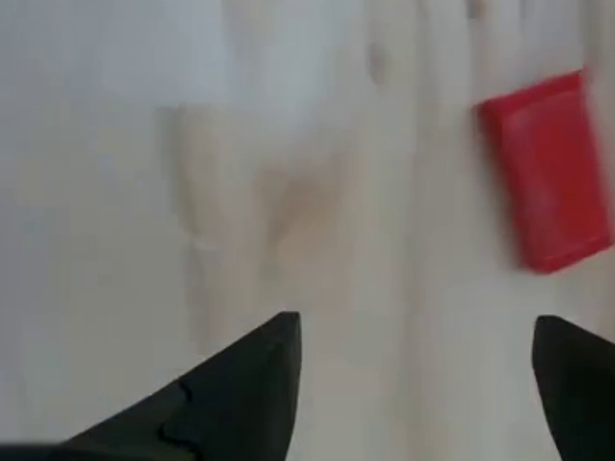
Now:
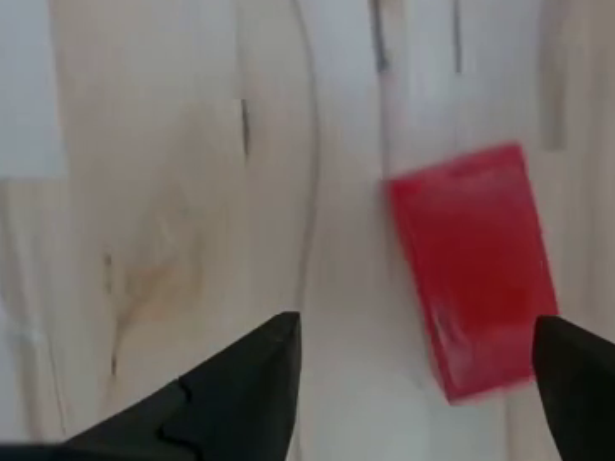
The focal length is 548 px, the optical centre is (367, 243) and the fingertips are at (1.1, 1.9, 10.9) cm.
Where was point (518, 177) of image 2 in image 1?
[577, 101]
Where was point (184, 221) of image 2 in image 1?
[323, 140]
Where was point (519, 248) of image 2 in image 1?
[580, 156]
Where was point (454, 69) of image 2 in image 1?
[520, 14]
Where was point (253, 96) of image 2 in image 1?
[378, 40]
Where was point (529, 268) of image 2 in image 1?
[591, 166]
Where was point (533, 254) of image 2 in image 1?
[591, 162]
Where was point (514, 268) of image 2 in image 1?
[581, 167]
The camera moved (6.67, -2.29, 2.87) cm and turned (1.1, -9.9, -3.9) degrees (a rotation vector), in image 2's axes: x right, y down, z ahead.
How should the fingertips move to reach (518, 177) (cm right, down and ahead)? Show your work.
In image 1: (577, 101)
Lens distortion: small
Corrected for the turn = (577, 101) rotated by (-1.1, 9.9, 3.9) degrees = (703, 119)
Disparity in x = 703 - 518 = 185 px
Pixels from centre = 703 - 367 = 336 px
Depth = (focal length * move right - pixels from centre * move ahead) / disparity = (548 * 6.67 - 336 * 2.87) / 185 = (3655.16 - 964.32) / 185 = 2690.84 / 185 = 14.5 cm
Right of the camera = (x - centre x) * depth / focal length = (518 - 367) * 14.5 / 548 = 4.0 cm
Down from the camera = (y - centre y) * depth / focal length = (177 - 243) * 14.5 / 548 = -1.7 cm
Offset = (right, down, depth) - fingertips = (4.0, -1.7, 14.5) - (1.1, 1.9, 10.9) = (2.9, -3.6, 3.6) cm
Is that point where the fingertips would close? no
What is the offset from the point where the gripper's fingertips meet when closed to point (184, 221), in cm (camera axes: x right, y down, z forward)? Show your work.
In image 1: (323, 140)
Lens distortion: small
Corrected for the turn = (323, 140) rotated by (-1.1, 9.9, 3.9) degrees = (425, 151)
Disparity in x = 425 - 184 = 241 px
Pixels from centre = 425 - 367 = 58 px
Depth = (focal length * move right - pixels from centre * move ahead) / disparity = (548 * 6.67 - 58 * 2.87) / 241 = (3655.16 - 166.46) / 241 = 3488.7 / 241 = 14.5 cm
Right of the camera = (x - centre x) * depth / focal length = (184 - 367) * 14.5 / 548 = -4.8 cm
Down from the camera = (y - centre y) * depth / focal length = (221 - 243) * 14.5 / 548 = -0.6 cm
Offset = (right, down, depth) - fingertips = (-4.8, -0.6, 14.5) - (1.1, 1.9, 10.9) = (-5.9, -2.5, 3.6) cm
Is that point where the fingertips would close? no
